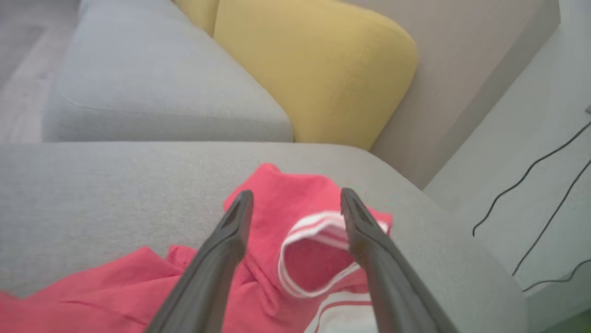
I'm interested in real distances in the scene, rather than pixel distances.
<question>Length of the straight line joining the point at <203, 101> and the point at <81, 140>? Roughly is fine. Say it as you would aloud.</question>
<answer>twenty-six centimetres</answer>
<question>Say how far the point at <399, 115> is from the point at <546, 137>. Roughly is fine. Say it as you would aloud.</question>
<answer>forty-six centimetres</answer>
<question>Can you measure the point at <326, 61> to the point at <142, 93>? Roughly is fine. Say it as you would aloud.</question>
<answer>forty-seven centimetres</answer>
